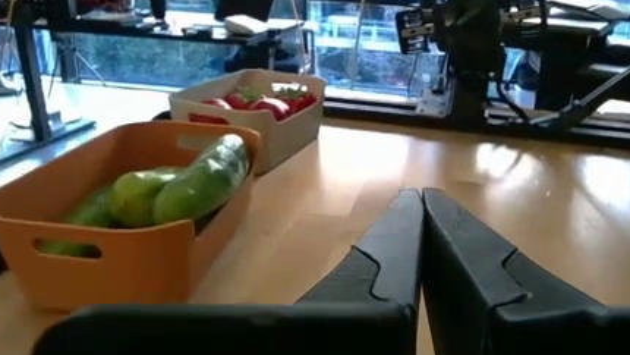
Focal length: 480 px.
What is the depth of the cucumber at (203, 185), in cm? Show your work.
Real span ≈ 3.7 cm
Opposite edges: (188, 167), (219, 204)
Apparent span = √((219 − 188)² + (204 − 167)²) = 48 px
Depth = focal length × real span ÷ apparent span = 480 × 3.7 ÷ 48 = 37.0 cm
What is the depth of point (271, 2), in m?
2.530
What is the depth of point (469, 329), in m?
0.066
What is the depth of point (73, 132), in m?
3.123
